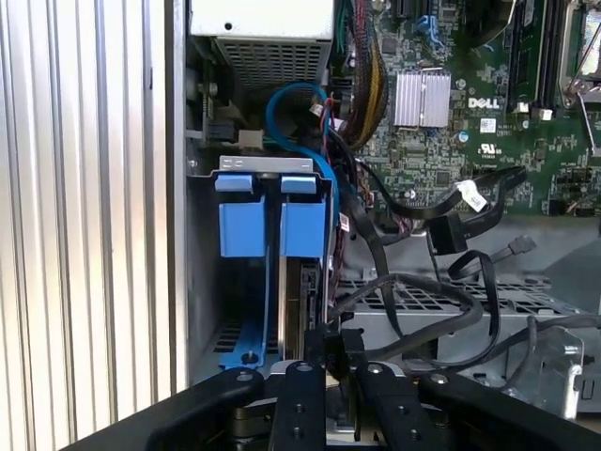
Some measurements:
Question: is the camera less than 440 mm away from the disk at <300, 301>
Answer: yep

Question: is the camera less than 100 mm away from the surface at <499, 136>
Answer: nope

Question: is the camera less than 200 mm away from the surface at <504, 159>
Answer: nope

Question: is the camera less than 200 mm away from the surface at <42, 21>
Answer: nope

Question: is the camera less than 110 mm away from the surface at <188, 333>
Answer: nope

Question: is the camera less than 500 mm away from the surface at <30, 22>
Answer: yep

